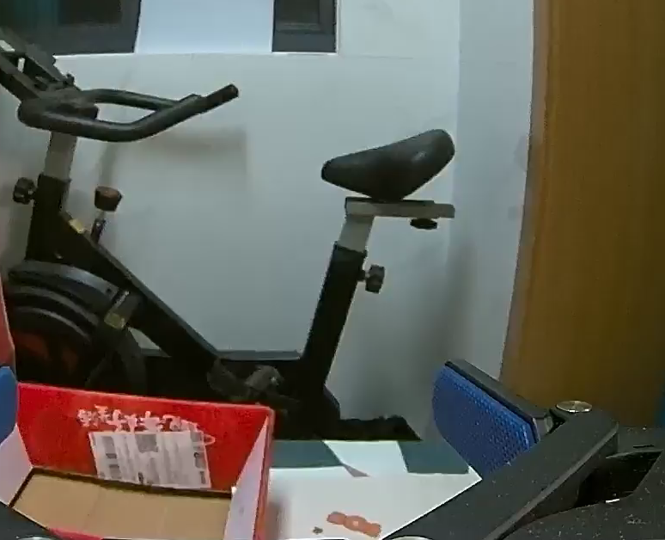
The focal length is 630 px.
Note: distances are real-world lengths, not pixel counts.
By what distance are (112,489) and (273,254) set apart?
2.810 ft

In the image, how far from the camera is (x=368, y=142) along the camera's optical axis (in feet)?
4.62

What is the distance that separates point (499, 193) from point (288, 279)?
0.59 metres

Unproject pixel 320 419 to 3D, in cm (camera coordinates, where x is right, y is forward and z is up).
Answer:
(-1.8, 128.5, -30.3)

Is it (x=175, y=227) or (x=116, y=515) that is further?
(x=175, y=227)

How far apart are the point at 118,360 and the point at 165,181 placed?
1.436ft

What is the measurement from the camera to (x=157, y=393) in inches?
50.60

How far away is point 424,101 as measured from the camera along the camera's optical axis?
1.38 metres

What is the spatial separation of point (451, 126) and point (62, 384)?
39.77 inches

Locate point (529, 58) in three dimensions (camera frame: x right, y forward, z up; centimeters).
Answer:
(29.6, 87.2, 29.9)

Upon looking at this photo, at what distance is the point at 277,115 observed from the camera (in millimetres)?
1390

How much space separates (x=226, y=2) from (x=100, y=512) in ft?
3.98

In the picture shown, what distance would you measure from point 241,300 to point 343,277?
388mm

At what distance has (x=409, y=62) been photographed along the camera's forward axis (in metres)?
1.36

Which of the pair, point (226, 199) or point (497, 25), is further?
point (226, 199)

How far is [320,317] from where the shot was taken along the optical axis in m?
1.22

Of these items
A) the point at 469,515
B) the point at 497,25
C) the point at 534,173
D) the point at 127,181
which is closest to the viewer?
the point at 469,515

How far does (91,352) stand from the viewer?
3.984ft

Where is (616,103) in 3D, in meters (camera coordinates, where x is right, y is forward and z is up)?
(0.389, 0.785, 0.211)

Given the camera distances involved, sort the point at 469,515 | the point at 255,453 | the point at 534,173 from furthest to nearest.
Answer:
the point at 534,173
the point at 255,453
the point at 469,515

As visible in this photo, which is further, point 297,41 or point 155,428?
point 297,41

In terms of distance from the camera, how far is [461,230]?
134.9 cm

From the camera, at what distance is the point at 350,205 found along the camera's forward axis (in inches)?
45.58
